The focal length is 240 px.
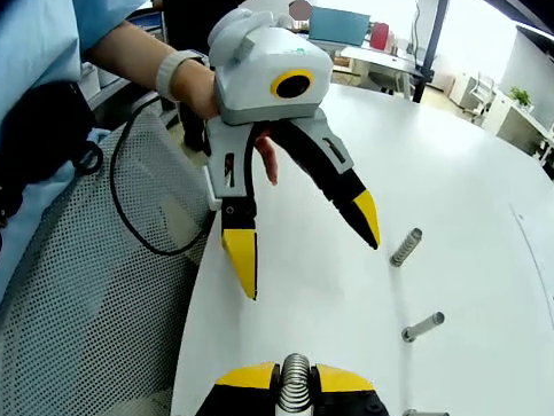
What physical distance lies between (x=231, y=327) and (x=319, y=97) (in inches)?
8.27

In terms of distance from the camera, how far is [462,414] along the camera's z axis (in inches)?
4.96

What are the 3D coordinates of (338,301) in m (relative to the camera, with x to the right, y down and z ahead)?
(0.063, 0.094, 0.226)

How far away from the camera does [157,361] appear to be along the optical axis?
0.192 m

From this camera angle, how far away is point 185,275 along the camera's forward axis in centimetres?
26.5

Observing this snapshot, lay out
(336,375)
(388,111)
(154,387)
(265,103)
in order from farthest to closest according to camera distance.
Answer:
(388,111) → (154,387) → (265,103) → (336,375)

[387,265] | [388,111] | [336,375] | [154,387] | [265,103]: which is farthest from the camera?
[388,111]

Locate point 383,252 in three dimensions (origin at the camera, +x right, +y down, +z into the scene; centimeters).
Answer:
(12.8, 5.1, 26.8)

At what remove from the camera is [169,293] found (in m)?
0.237

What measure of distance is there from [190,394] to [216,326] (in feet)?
0.239

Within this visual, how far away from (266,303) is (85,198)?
20.6 cm

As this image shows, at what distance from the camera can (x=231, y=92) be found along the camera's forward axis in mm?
139

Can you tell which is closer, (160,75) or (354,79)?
(160,75)

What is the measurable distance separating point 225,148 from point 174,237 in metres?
0.149

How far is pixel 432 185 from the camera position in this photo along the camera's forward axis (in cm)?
36.6

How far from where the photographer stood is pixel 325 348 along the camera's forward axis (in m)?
0.194

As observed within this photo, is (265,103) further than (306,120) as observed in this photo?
No

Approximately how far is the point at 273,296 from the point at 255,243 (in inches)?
3.86

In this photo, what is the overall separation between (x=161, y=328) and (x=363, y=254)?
241 millimetres

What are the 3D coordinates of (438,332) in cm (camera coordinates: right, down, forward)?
(17.8, 13.0, 19.7)

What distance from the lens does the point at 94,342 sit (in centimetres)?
14.6

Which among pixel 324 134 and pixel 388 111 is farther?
pixel 388 111

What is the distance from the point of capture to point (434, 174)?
0.388 meters
